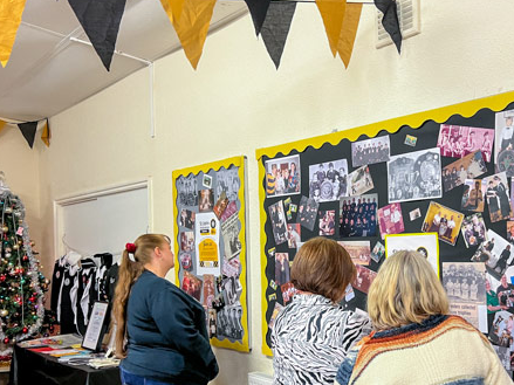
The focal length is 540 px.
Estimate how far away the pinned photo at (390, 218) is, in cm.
226.3
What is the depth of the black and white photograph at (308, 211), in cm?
264.6
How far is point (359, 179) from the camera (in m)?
2.383
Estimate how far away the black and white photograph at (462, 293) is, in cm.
201.4
